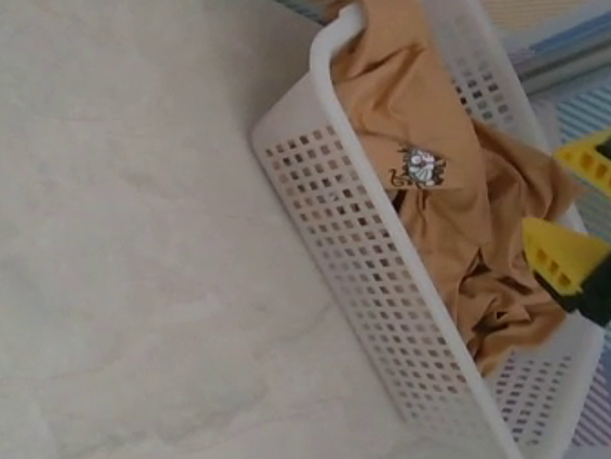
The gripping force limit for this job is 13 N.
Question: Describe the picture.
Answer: A yellow-tipped gripper reaches in from the right over a white perforated basket holding a tan-brown garment with a small cartoon design, beside a pale marbled surface.

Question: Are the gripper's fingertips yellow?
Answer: Yes, they are yellow.

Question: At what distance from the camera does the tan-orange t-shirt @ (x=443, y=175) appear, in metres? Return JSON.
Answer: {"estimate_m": 0.493}

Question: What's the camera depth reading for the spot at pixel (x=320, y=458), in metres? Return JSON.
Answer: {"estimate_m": 0.491}

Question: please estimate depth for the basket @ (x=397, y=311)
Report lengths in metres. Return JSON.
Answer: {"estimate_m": 0.483}

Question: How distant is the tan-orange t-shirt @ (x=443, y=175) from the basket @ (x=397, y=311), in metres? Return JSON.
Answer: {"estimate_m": 0.097}

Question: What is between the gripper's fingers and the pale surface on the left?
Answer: It is a white plastic laundry basket with brown fabric in it.

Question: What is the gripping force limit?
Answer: 13 N

